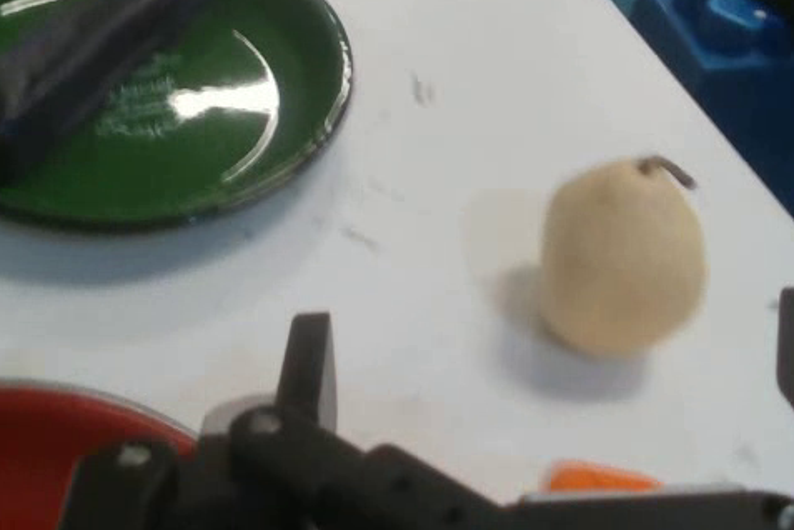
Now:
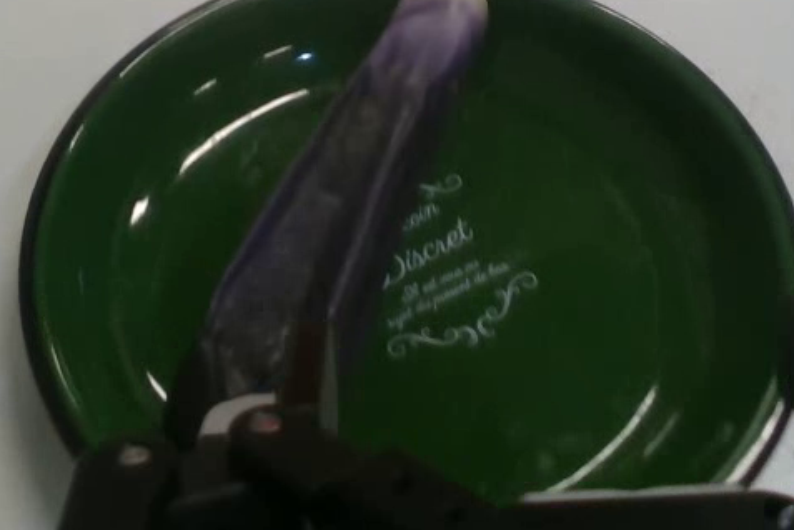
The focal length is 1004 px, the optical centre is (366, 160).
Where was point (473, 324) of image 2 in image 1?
[155, 129]
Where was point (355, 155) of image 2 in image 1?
[99, 14]
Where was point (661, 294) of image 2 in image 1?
[273, 132]
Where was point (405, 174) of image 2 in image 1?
[130, 33]
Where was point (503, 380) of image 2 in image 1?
[160, 158]
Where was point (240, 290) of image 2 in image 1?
[3, 63]
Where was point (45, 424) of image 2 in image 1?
out of view
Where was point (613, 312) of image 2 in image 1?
[241, 137]
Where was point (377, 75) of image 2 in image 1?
out of view
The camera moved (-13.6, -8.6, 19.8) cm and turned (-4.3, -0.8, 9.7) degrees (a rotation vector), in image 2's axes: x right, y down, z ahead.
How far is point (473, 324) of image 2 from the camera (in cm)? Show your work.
In image 1: (155, 129)
Lens distortion: small
Corrected for the turn = (155, 129) rotated by (4.3, 0.8, -9.7) degrees = (160, 89)
Disparity in x = 160 - 473 = -313 px
Pixels from centre = 160 - 366 = -206 px
Depth = (focal length * move right - pixels from centre * move ahead) / disparity = (1004 * (-13.6) - (-206) * 19.8) / (-313) = (-13654.4 - (-4078.8)) / (-313) = -9575.6 / (-313) = 30.6 cm
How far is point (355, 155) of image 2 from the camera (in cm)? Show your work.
In image 1: (99, 14)
Lens distortion: small
Corrected for the turn = (99, 14) rotated by (4.3, 0.8, -9.7) degrees = (83, -16)
Disparity in x = 83 - 355 = -272 px
Pixels from centre = 83 - 366 = -283 px
Depth = (focal length * move right - pixels from centre * move ahead) / disparity = (1004 * (-13.6) - (-283) * 19.8) / (-272) = (-13654.4 - (-5603.4)) / (-272) = -8051 / (-272) = 29.6 cm
